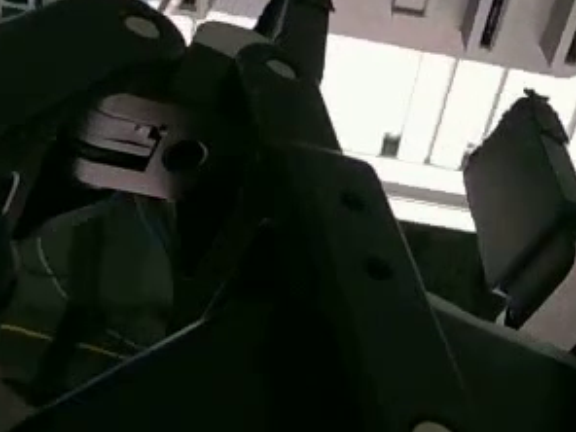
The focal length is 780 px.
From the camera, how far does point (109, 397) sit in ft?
0.23

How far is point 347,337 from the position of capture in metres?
0.07

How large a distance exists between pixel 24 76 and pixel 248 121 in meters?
0.03

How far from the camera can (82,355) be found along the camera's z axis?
1.58 m

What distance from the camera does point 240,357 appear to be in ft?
0.25

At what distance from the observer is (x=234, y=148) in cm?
10.6

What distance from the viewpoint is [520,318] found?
0.401 feet

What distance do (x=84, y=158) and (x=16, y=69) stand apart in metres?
0.02

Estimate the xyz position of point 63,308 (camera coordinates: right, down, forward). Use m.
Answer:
(-0.435, 0.175, 1.588)

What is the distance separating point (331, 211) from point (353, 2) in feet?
0.82

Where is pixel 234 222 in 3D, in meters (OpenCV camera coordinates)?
(-0.007, 0.001, 0.101)

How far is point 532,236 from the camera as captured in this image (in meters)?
0.13

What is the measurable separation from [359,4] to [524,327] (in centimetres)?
22.4

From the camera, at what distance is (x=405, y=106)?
35.6cm

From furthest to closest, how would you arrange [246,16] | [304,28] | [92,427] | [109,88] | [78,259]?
[78,259]
[246,16]
[304,28]
[109,88]
[92,427]

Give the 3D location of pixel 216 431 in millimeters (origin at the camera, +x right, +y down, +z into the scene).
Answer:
(-6, 18, 70)

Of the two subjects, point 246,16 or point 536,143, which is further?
point 246,16

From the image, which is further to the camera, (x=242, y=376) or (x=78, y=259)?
(x=78, y=259)

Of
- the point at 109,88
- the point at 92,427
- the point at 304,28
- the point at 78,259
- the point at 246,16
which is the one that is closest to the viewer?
the point at 92,427

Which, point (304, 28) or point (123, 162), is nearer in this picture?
point (123, 162)

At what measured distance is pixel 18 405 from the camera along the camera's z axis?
0.07 m

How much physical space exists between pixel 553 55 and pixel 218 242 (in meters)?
0.24

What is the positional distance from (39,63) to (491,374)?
0.06 meters
